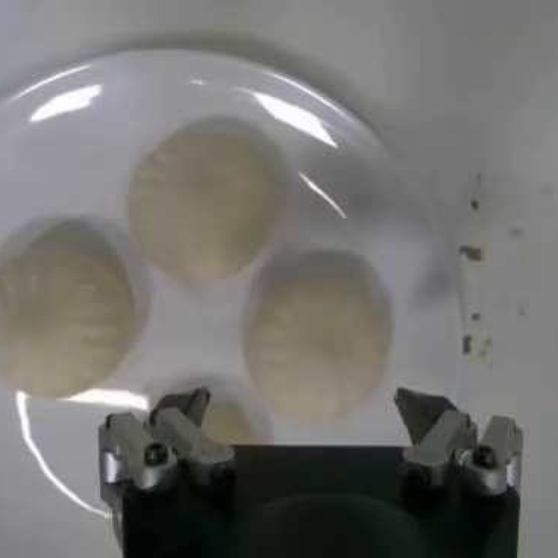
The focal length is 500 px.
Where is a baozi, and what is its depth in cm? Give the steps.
Position in the image: (202, 197)
Opposite edges: (152, 256), (261, 146)
Apparent size = √((261 − 152)² + (256 − 146)²) = 155 px
True size ≈ 8.7 cm
Distance = focal length × true size / apparent size = 500 × 8.7 / 155 = 28.1 cm
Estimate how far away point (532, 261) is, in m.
0.317
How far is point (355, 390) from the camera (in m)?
0.294
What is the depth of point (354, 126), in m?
0.279
